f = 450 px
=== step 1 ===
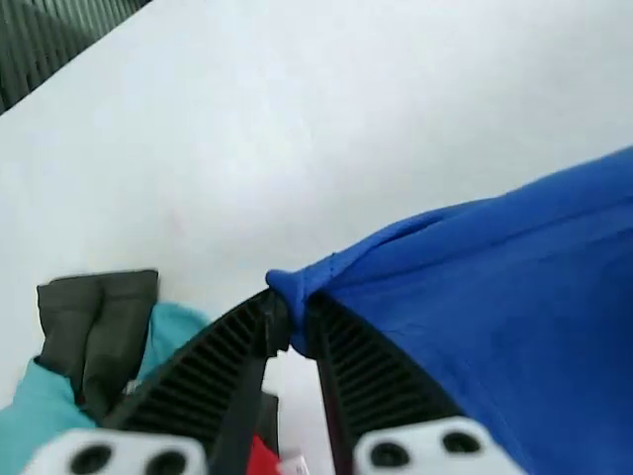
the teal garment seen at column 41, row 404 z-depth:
28.8 cm
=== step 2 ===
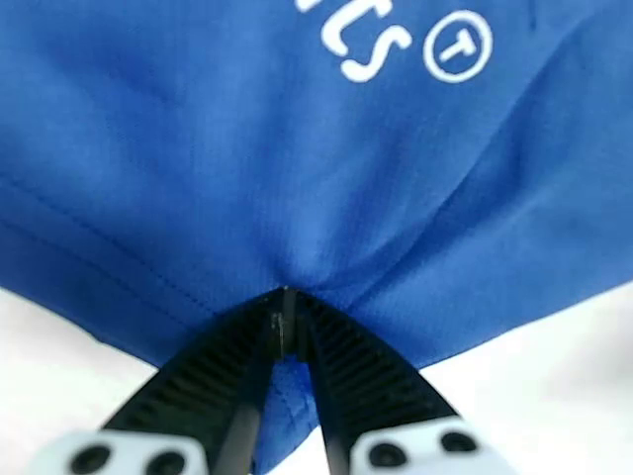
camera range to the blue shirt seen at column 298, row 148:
10.6 cm
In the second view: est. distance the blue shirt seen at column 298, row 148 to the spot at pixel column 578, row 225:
8.1 cm
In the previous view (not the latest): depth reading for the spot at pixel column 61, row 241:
35.9 cm
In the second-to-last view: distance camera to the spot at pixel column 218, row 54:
31.7 cm
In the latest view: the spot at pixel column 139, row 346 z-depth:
12.0 cm
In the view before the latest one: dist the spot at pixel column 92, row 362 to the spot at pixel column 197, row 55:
22.5 cm
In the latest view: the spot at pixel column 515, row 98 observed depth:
10.9 cm
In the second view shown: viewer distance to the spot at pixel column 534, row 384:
14.5 cm
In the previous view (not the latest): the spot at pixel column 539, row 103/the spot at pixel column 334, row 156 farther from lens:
the spot at pixel column 334, row 156
